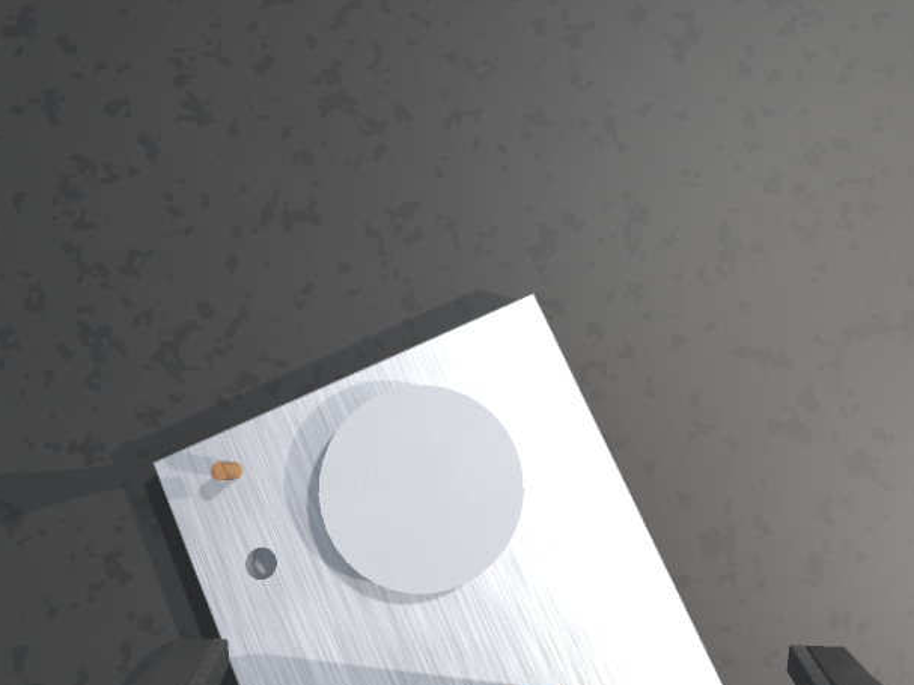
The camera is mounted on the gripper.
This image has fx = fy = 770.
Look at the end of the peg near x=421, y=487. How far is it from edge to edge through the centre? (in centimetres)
5.1 centimetres

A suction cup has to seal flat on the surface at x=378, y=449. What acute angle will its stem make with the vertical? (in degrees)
0 deg

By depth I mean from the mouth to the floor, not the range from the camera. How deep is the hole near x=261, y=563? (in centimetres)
0.9 centimetres

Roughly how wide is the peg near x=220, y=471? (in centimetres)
0.5 centimetres

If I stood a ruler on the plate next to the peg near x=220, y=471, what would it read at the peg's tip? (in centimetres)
1.2 centimetres

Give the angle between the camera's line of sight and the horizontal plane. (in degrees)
81 deg

